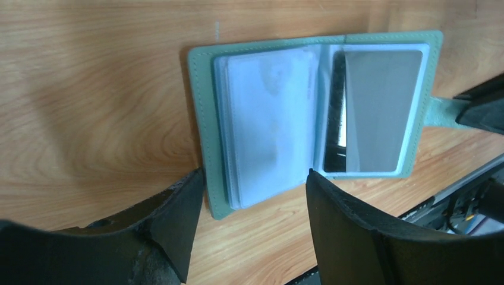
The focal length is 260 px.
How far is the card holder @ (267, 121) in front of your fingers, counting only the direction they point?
About 2.5 centimetres
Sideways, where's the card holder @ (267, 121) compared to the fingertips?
Right 0.7 centimetres
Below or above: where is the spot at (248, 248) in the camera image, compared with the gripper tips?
Below
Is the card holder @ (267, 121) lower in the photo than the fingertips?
No
